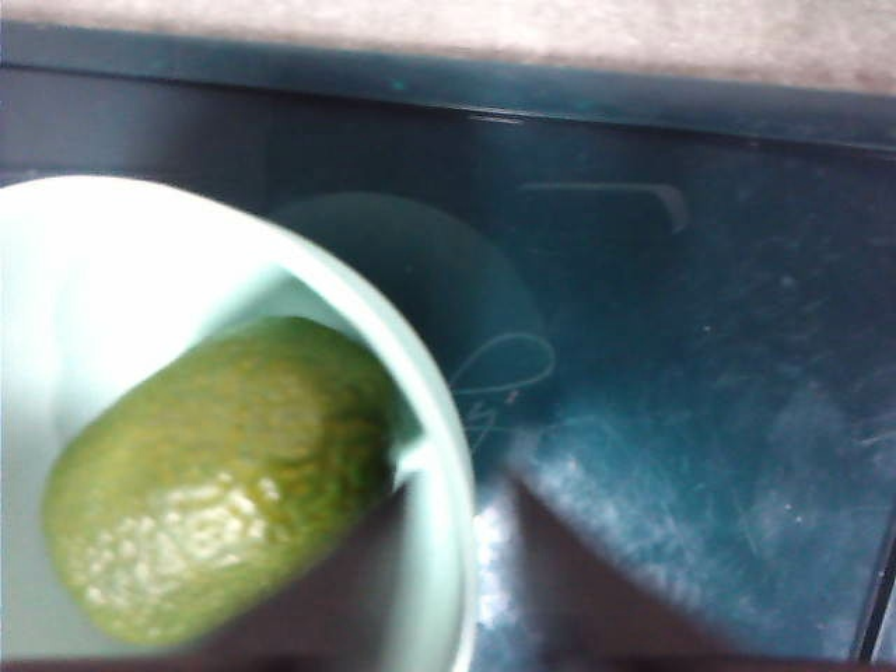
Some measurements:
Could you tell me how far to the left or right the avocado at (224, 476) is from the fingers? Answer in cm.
Left 3.6 centimeters.

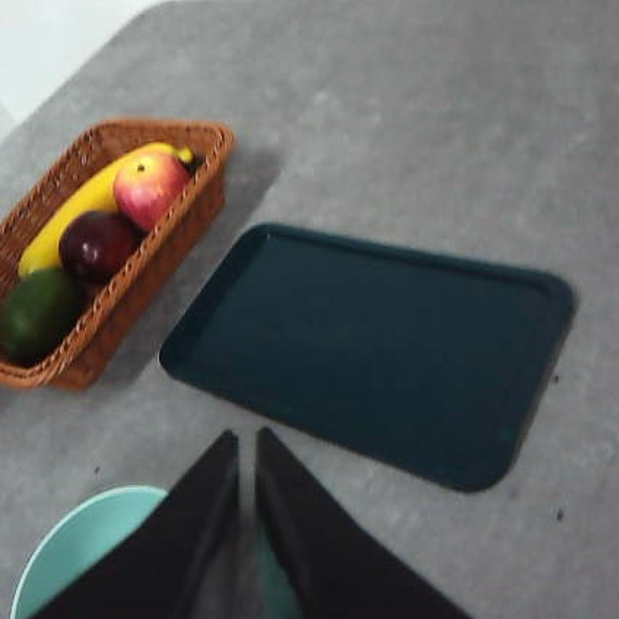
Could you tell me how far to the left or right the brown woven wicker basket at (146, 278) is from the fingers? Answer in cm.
Left 8.0 centimeters.

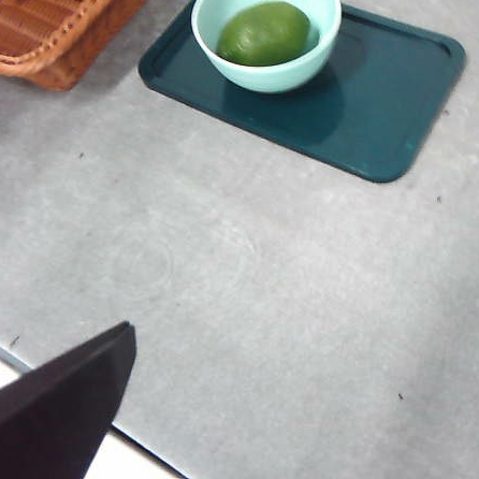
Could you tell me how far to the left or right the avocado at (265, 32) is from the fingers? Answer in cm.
Left 3.7 centimeters.

